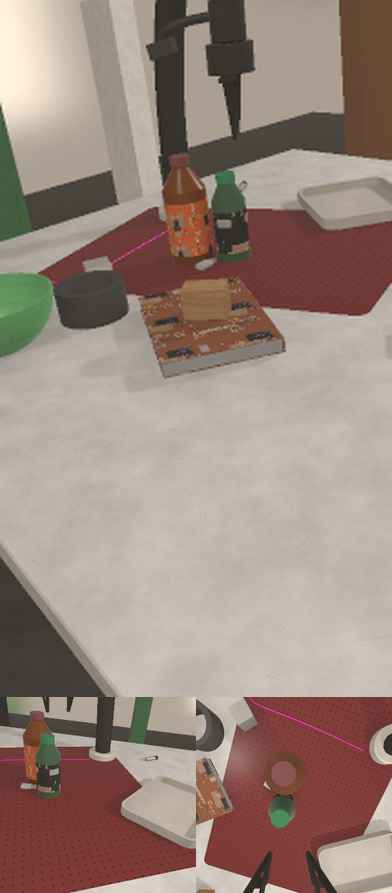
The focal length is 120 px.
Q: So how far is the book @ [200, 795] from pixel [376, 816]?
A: around 47.6 centimetres
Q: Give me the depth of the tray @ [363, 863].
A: around 35.6 centimetres
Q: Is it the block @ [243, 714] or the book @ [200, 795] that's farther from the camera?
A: the book
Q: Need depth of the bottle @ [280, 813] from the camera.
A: around 17.9 centimetres
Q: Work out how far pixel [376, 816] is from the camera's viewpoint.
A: around 33.5 centimetres
